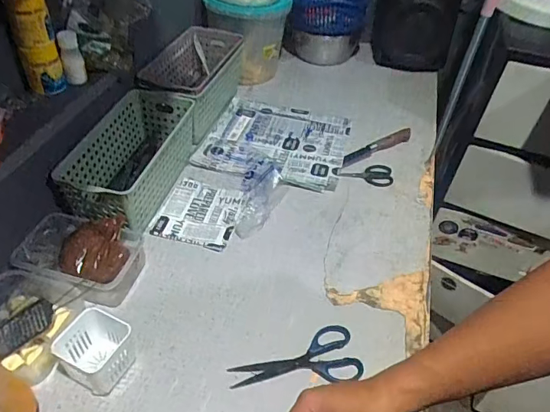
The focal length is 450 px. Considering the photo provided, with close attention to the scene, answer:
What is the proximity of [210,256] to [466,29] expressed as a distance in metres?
1.216

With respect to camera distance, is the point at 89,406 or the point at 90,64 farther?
the point at 90,64

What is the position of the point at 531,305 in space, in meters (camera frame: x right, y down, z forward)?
(0.238, 0.093, 0.418)

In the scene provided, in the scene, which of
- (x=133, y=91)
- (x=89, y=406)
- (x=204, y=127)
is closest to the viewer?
(x=89, y=406)

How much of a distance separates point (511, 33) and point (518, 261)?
58.1 centimetres

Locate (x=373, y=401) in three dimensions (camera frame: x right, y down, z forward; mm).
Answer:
(99, 197, 453)

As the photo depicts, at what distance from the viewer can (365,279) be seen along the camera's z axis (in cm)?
72.0

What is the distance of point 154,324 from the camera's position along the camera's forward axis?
0.646 meters

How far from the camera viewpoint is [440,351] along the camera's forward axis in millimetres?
452

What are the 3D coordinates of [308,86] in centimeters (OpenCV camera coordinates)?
(9.2, -33.1, 124.2)

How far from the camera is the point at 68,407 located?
554 mm

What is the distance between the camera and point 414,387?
0.449m

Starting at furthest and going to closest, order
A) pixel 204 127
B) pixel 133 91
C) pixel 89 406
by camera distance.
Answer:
1. pixel 204 127
2. pixel 133 91
3. pixel 89 406

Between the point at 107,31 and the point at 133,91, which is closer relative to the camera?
the point at 107,31

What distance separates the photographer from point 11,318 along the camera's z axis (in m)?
0.617

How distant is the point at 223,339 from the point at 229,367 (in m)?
0.043

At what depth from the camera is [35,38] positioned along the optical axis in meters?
0.567

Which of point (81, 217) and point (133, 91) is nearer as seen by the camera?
point (81, 217)

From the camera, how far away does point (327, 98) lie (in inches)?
48.67

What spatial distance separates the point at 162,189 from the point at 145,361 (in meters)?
0.329

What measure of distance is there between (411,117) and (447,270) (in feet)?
1.446

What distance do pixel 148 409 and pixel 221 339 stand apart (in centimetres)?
12.7

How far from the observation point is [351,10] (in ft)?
4.085
